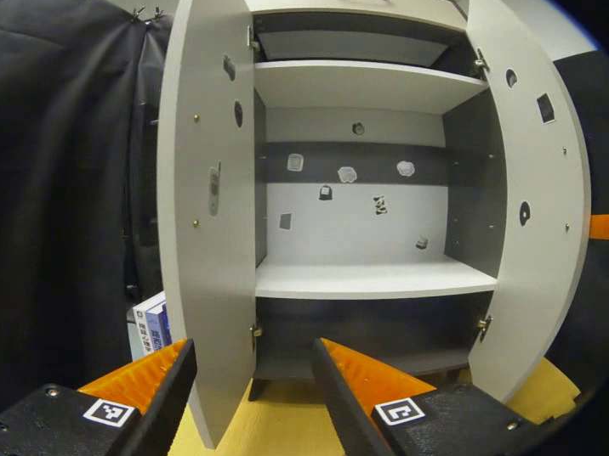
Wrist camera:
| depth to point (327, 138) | 65.5 cm |
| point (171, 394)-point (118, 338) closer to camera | point (171, 394) |
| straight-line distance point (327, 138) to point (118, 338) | 90.4 cm |
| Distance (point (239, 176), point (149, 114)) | 62.6 cm |
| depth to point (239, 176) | 32.1 cm |
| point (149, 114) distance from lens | 67.7 cm |
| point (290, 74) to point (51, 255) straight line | 71.8 cm |
